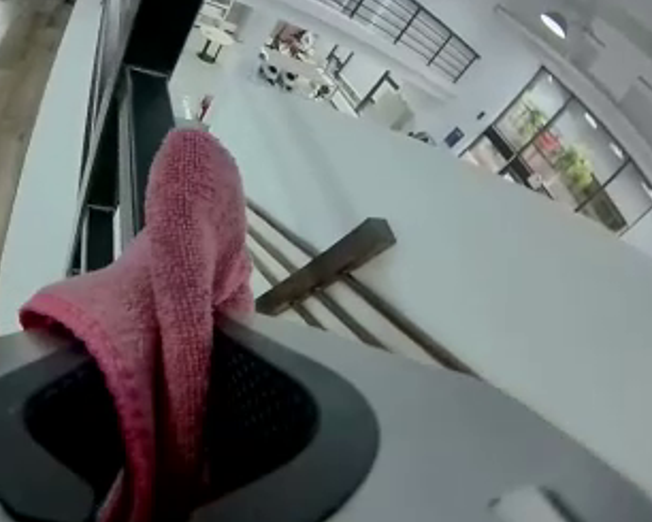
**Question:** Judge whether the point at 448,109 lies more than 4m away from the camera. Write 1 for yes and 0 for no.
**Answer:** 1

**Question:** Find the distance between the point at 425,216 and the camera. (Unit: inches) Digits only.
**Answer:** 61.6

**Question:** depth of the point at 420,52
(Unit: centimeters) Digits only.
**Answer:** 560.9

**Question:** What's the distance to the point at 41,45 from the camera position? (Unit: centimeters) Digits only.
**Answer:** 66.4

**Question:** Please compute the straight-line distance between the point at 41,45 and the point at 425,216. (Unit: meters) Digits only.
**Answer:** 1.793

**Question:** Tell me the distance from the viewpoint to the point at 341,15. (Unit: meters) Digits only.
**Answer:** 4.053

